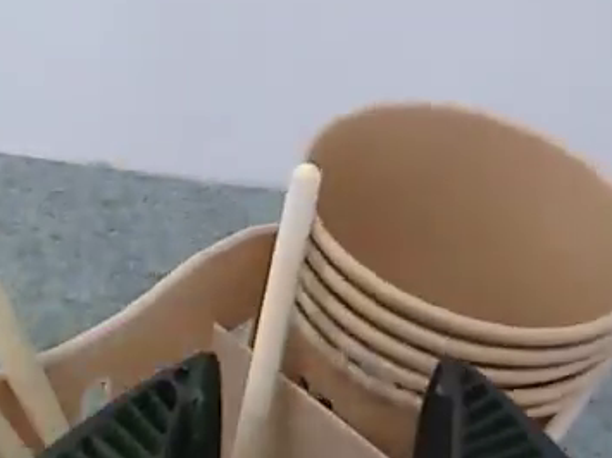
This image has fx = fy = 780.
Which one's nearer, the spot at 73,448 or the spot at 454,73? The spot at 73,448 is the nearer one.
Is the spot at 240,31 more than 26 centimeters from where the picture was taken? Yes or no? Yes.
Which is further off, the spot at 402,62 or the spot at 187,420? Looks like the spot at 402,62.
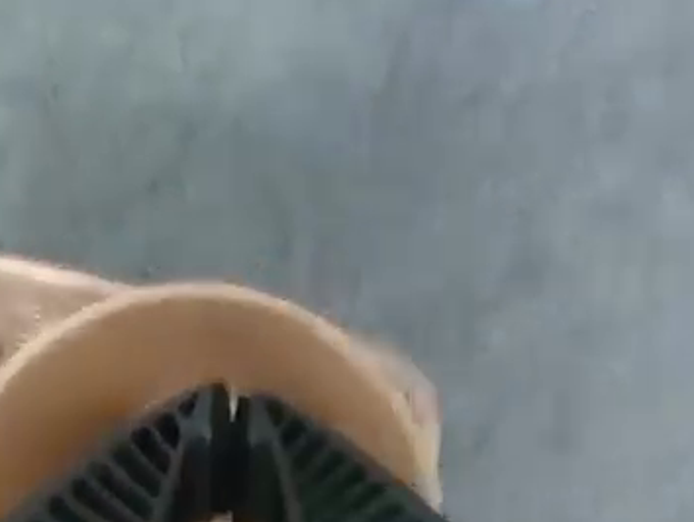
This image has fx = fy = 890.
Is the spot at 95,468 more than 20 centimeters from where the picture was taken? Yes or no? No.
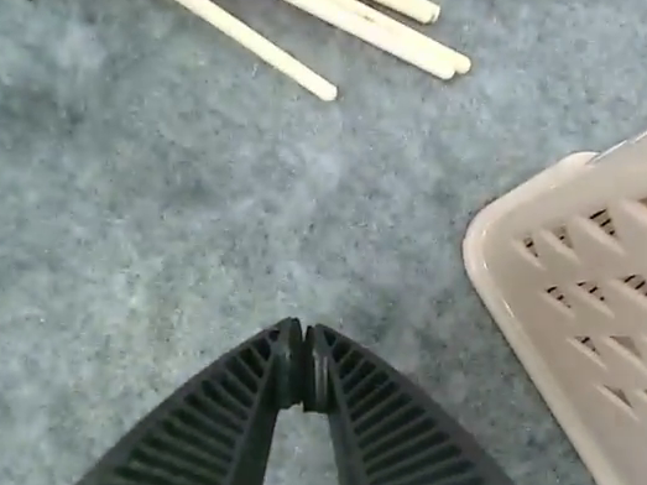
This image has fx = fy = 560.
Is the spot at 588,209 more than 8 centimeters from where the picture was taken? Yes or no? Yes.
